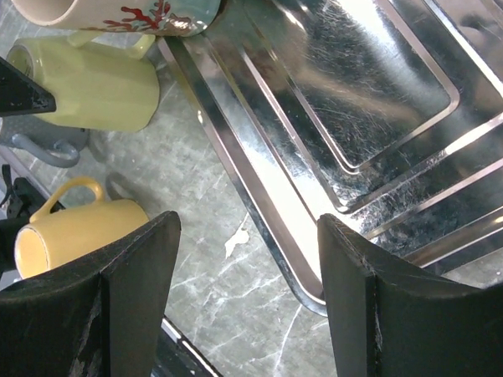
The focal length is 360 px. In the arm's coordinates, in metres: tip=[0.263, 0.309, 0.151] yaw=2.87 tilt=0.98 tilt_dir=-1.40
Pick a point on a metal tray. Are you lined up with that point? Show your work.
Metal tray: at (402, 93)
Going straight down, the gripper lands at: (356, 197)
Offset right in the picture ≈ 0.032 m
Offset up in the picture ≈ 0.072 m
Picture right, in the arm's axes = (cos(yaw), sin(yaw)) = (cos(2.87), sin(2.87)) = (-0.963, 0.268)
Picture up, in the arm's axes = (-sin(yaw), cos(yaw)) = (-0.268, -0.963)
Move = offset right × picture right + offset up × picture up = 0.032 × (-0.963, 0.268) + 0.072 × (-0.268, -0.963) = (-0.050, -0.061) m
Goal = tip + move = (0.263, 0.309) + (-0.050, -0.061) = (0.213, 0.248) m
Distance to move = √((-0.050)² + (-0.061)²) = 0.079 m
Lined up (within 0.02 m)? 0.079 ≥ 0.02, so no
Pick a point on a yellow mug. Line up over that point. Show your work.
Yellow mug: at (61, 235)
Going straight down, the gripper lands at: (356, 197)
Offset right in the picture ≈ -0.228 m
Offset up in the picture ≈ -0.038 m
Picture right, in the arm's axes = (cos(yaw), sin(yaw)) = (cos(2.87), sin(2.87)) = (-0.963, 0.268)
Picture up, in the arm's axes = (-sin(yaw), cos(yaw)) = (-0.268, -0.963)
Move = offset right × picture right + offset up × picture up = -0.228 × (-0.963, 0.268) + (-0.038) × (-0.268, -0.963) = (0.230, -0.025) m
Goal = tip + move = (0.263, 0.309) + (0.230, -0.025) = (0.493, 0.284) m
Distance to move = √(0.230² + (-0.025)²) = 0.231 m
Lined up before the move (within 0.02 m)? 0.231 ≥ 0.02, so no
